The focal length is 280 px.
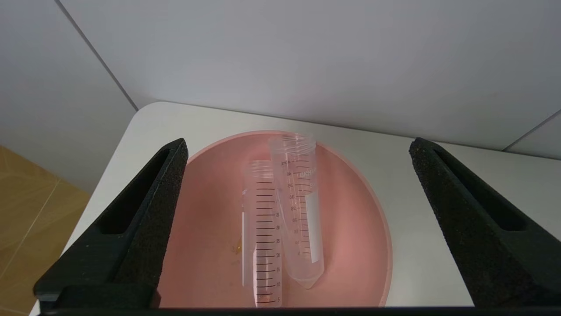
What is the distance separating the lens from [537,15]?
6.45 inches

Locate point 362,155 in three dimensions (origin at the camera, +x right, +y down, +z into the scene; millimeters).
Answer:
(83, -1, 277)

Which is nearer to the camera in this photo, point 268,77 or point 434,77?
point 434,77

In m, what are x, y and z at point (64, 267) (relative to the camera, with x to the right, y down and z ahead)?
(-0.048, 0.025, 0.063)

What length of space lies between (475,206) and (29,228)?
1.378 m

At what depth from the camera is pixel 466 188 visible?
88 millimetres

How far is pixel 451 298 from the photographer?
21.9cm

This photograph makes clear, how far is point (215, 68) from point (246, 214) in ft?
0.433

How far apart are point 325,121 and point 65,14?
0.794 ft

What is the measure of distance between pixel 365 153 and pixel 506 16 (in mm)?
146

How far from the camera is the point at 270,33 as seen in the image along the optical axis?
8.17 inches

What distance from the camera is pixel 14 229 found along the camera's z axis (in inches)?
40.43

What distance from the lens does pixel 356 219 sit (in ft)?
0.640

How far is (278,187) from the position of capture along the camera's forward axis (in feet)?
0.661

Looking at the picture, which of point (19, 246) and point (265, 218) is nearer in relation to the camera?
point (265, 218)

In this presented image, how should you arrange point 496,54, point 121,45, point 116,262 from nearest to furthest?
point 116,262
point 496,54
point 121,45

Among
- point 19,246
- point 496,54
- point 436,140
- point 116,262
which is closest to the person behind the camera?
point 116,262

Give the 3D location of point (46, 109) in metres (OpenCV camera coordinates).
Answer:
(-0.312, -0.062, 0.378)

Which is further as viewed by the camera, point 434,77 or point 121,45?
point 121,45

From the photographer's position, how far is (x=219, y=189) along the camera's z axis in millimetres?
223

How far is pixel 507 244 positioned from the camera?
69mm

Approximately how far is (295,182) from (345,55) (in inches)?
4.12

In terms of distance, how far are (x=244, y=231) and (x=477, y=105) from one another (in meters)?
0.217
